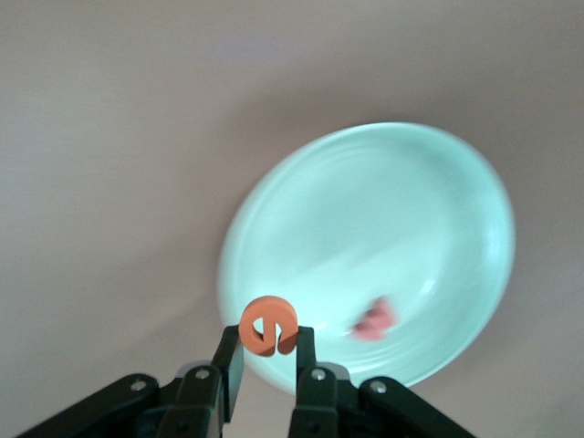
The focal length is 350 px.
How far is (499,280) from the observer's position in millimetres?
252

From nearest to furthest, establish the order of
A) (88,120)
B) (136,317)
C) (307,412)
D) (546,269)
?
1. (307,412)
2. (88,120)
3. (136,317)
4. (546,269)

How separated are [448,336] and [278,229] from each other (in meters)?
0.158

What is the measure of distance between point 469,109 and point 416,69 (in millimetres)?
48

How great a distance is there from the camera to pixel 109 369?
244mm

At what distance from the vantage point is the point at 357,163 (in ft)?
0.740

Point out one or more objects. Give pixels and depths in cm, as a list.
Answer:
- pale mint-green round plate [401, 196]: 24.1 cm

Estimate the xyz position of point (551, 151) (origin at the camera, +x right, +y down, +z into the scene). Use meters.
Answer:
(0.190, -0.051, 0.259)

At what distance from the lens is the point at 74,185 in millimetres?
207

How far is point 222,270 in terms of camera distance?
0.780 ft

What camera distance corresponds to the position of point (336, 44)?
211mm

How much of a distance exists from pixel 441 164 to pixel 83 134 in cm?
21.9

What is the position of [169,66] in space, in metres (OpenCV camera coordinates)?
(-0.071, -0.087, 0.198)

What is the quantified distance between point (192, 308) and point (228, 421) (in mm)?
122

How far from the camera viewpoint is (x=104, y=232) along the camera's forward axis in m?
0.217

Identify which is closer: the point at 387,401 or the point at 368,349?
the point at 387,401

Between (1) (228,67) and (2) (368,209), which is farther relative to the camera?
(2) (368,209)

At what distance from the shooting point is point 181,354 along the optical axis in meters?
0.251
